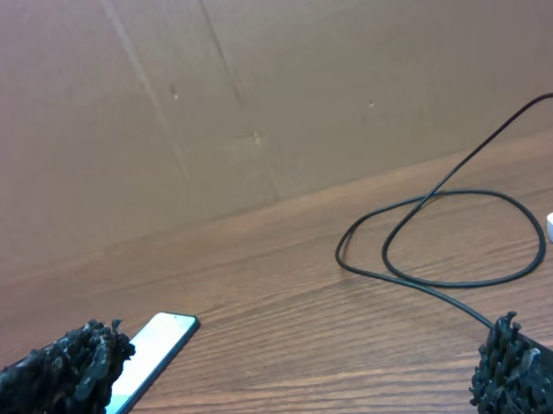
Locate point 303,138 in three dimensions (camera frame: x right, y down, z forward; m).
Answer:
(0.044, -0.110, 0.604)

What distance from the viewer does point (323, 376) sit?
12.08 inches

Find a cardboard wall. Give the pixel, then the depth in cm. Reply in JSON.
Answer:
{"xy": [169, 104], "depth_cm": 61.9}

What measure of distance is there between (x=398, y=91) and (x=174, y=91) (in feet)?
1.15

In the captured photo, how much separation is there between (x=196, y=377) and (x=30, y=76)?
1.877 feet

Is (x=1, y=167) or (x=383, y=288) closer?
(x=383, y=288)

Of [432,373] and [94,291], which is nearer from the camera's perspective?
[432,373]

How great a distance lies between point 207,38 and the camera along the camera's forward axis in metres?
0.56

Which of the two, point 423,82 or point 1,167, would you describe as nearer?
point 423,82

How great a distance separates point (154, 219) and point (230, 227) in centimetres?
18.1

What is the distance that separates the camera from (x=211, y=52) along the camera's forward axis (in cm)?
56.9

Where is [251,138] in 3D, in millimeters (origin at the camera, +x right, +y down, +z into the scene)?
(-41, -112, 621)

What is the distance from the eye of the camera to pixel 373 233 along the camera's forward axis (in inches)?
18.07

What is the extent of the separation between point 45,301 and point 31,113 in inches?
12.72

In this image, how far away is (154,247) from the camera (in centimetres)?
68.7

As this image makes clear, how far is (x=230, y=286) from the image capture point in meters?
0.48

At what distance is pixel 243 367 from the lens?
0.35m

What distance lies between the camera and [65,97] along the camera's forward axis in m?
0.65
